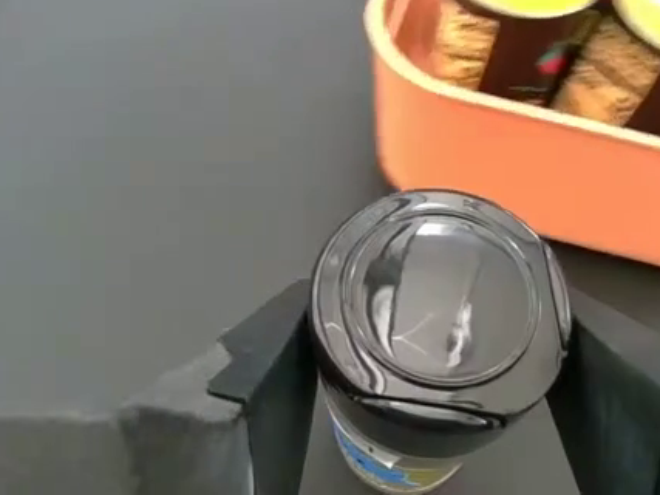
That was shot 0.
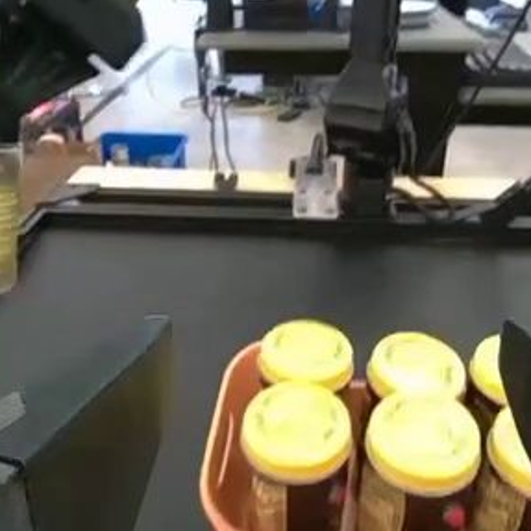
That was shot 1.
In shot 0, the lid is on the right.
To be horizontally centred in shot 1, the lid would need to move left.
